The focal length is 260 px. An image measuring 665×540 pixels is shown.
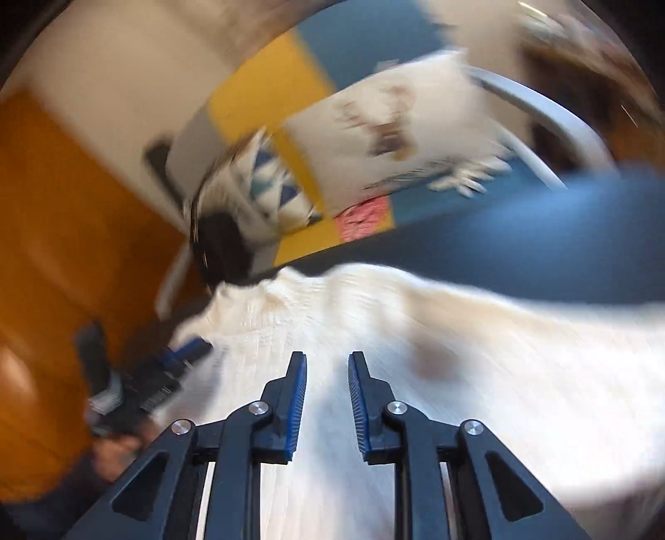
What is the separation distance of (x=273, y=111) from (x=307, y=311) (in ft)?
2.242

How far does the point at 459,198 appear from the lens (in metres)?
0.481

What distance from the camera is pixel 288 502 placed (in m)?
0.148

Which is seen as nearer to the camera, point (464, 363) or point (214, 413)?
point (464, 363)

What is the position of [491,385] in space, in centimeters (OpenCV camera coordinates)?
(10.3, 6.0, 12.6)

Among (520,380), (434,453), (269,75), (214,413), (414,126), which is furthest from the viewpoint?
(269,75)

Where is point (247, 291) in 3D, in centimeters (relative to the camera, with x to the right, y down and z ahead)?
(-10.6, 0.3, 33.6)

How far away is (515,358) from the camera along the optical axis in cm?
12.4

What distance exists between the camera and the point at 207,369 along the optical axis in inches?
11.61

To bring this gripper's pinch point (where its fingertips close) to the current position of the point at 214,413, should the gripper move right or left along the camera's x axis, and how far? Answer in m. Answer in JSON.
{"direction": "left", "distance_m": 0.127}

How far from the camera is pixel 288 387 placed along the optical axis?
93 mm

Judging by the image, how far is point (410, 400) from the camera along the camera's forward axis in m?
0.154

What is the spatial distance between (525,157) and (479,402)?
625mm

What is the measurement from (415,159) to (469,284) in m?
0.452

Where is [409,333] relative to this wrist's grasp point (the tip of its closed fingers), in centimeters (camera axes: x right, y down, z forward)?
(6.1, -0.3, 5.3)

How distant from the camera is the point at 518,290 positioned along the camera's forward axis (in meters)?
0.153

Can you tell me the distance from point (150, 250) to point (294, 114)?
3.962 ft

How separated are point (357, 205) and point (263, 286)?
436mm

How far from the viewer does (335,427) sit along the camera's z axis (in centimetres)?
17.1

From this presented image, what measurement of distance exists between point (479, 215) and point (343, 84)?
58.6 cm

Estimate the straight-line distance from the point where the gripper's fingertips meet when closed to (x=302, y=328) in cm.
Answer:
11.8

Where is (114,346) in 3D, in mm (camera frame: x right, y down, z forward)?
(-1084, 294, 956)

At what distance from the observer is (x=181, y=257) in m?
0.908

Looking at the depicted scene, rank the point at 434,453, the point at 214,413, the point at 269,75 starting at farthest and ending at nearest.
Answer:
1. the point at 269,75
2. the point at 214,413
3. the point at 434,453

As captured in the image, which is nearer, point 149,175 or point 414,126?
point 414,126

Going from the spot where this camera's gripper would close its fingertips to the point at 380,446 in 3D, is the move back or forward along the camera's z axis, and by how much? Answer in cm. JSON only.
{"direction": "back", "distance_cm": 6.4}

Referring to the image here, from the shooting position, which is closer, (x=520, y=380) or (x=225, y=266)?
(x=520, y=380)
